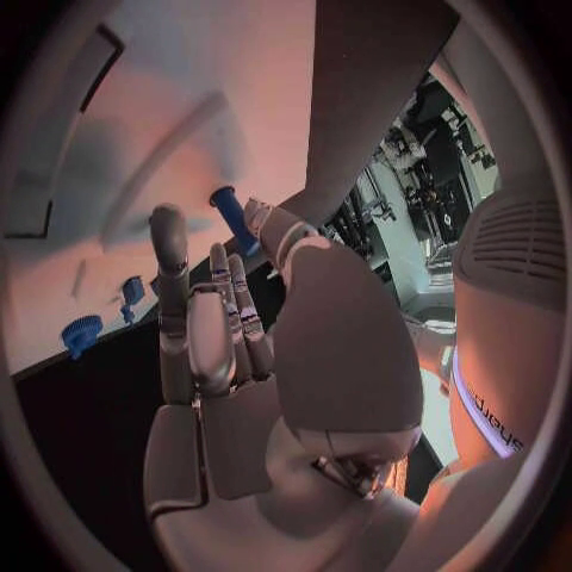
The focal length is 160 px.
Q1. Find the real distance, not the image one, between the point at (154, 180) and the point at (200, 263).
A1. 18.3 cm

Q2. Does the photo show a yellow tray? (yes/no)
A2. no

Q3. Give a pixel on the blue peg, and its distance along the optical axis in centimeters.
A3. (229, 215), 10.9 cm

